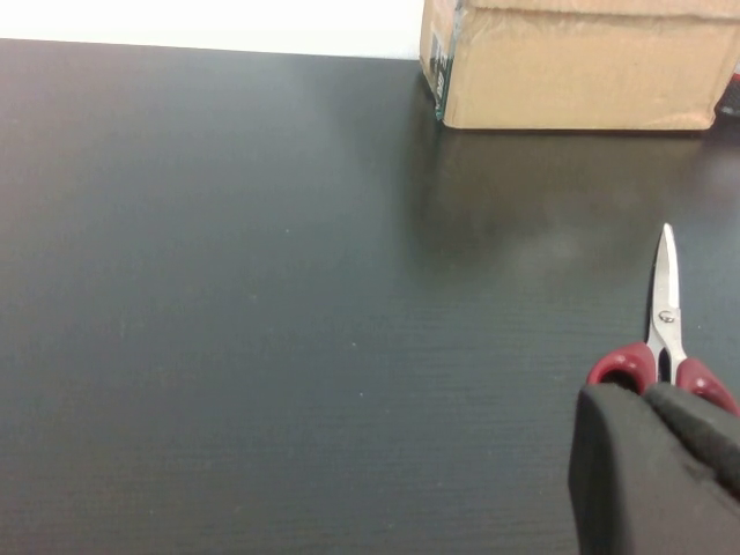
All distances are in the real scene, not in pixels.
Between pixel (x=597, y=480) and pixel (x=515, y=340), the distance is 234 mm.
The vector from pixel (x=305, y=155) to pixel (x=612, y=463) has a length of 387 mm.
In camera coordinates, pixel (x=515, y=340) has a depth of 331 mm.
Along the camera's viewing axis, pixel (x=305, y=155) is 457 mm out.
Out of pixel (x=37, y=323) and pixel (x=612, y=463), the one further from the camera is pixel (x=37, y=323).
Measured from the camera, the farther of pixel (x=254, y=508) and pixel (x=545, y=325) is pixel (x=545, y=325).
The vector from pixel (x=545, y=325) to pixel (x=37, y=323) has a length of 240 mm.
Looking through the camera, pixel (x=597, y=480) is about 100 mm away.
